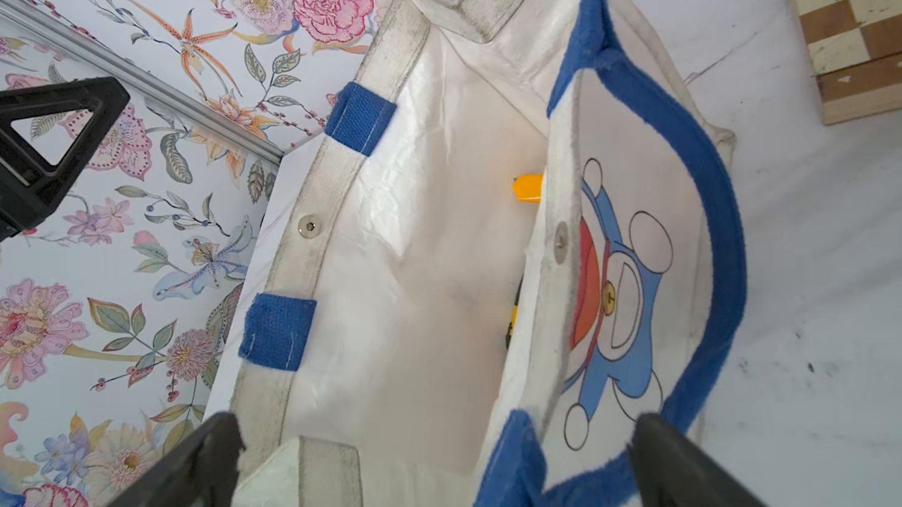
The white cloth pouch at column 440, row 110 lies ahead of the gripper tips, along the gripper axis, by 22.5 cm.
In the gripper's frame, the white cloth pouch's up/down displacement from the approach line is 1.8 cm up.
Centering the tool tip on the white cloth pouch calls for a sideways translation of 0.3 cm to the right.
